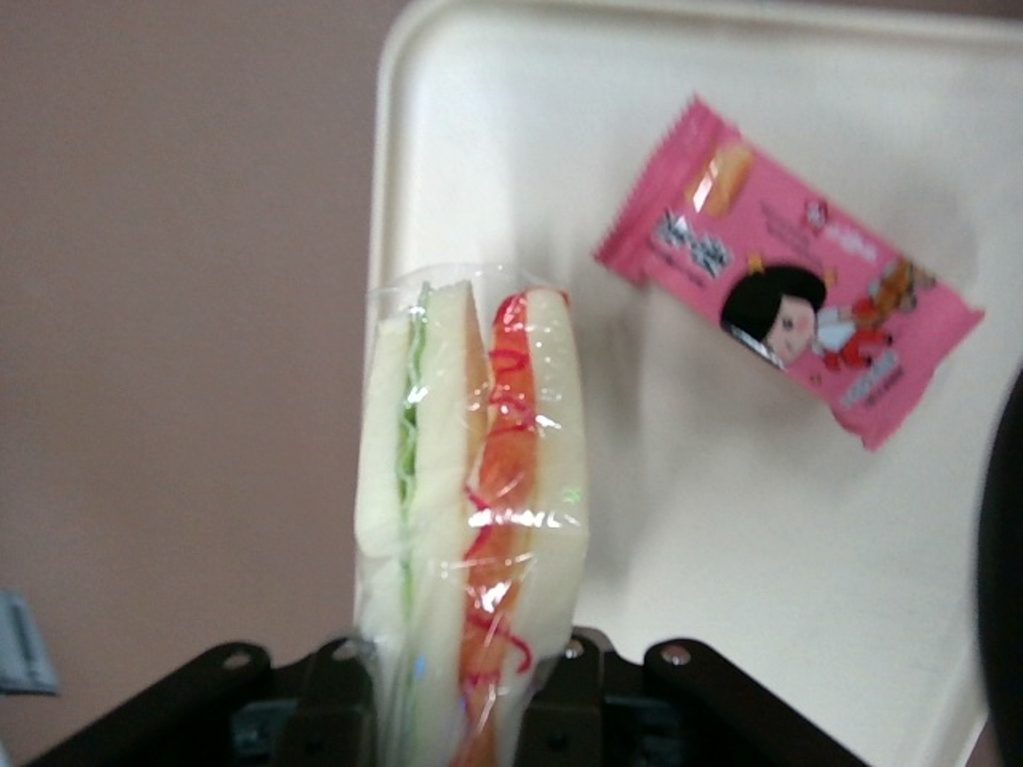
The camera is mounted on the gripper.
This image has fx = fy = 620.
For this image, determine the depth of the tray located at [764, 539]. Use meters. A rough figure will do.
about 0.25 m
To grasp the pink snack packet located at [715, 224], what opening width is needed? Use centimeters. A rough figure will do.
about 5 cm
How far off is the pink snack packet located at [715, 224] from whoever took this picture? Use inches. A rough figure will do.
about 7 in
